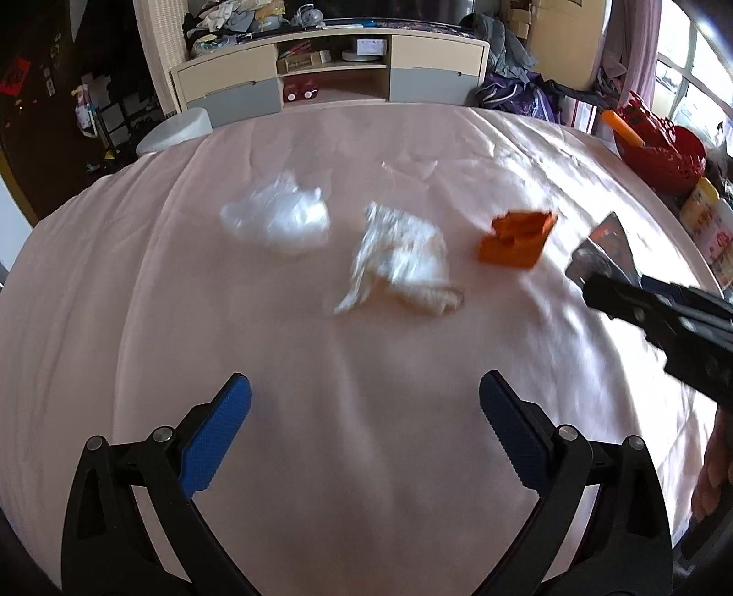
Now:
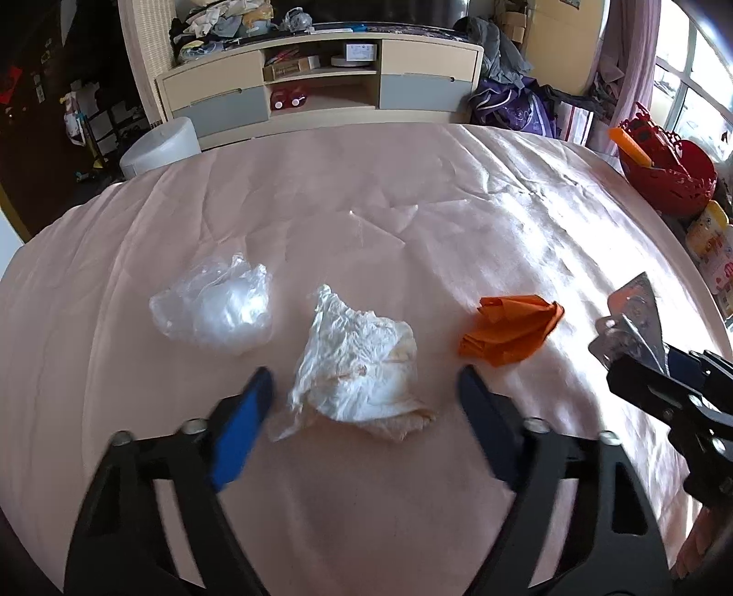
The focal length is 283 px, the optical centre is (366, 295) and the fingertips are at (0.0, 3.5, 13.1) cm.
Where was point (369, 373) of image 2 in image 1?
[415, 249]
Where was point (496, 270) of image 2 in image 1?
[504, 208]
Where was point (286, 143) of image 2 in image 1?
[318, 116]
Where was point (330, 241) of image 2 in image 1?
[369, 182]
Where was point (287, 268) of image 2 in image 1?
[334, 200]
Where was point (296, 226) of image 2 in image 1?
[337, 173]
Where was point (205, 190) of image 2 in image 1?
[250, 149]
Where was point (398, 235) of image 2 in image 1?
[423, 181]
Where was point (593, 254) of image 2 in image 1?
[585, 207]
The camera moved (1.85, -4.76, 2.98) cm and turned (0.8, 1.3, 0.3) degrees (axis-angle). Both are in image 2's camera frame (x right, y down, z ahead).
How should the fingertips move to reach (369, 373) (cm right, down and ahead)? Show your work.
Match in image 1: (415, 249)
Lens distortion: small
With the camera's turn undone = (415, 249) rotated by (-0.8, -1.3, -0.3) degrees = (408, 253)
Shift in y = 253 - 373 = -120 px
Pixels from centre = 253 - 295 = -42 px
Depth = (focal length · move down - pixels from centre · move ahead) / shift = (283 · (-4.76) - (-42) · 2.98) / (-120) = (-1347.08 - (-125.16)) / (-120) = -1221.92 / (-120) = 10.2 cm
Right of the camera = (x - centre x) · depth / focal length = (369 - 366) · 10.2 / 283 = 0.1 cm
Down from the camera = (y - centre y) · depth / focal length = (373 - 295) · 10.2 / 283 = 2.8 cm
Offset = (right, down, depth) - fingertips = (0.1, 2.8, 10.2) - (0.0, 3.5, 13.1) = (0.1, -0.7, -2.9) cm
Between the fingers? maybe
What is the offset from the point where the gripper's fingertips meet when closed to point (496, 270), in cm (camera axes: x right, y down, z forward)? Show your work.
Match in image 1: (504, 208)
Lens distortion: too large to triangulate
Depth by eye ≈ 15.8 cm
Right of the camera ≈ 7.8 cm
Down from the camera ≈ -1.5 cm
Offset = (right, down, depth) - fingertips = (7.8, -1.5, 15.8) - (0.0, 3.5, 13.1) = (7.8, -5.0, 2.7) cm
Between the fingers? no
